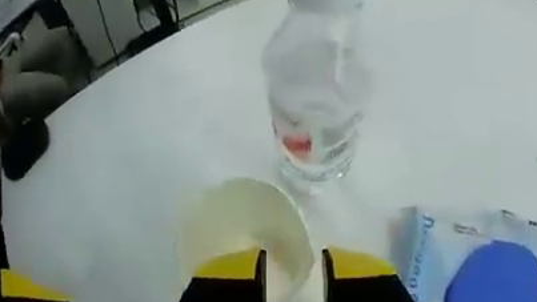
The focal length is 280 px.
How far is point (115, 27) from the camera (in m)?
1.38
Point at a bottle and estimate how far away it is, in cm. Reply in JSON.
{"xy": [319, 91], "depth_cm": 12.9}
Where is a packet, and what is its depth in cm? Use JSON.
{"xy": [497, 281], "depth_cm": 15.4}
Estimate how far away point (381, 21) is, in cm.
35.8
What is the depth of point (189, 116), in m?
0.28
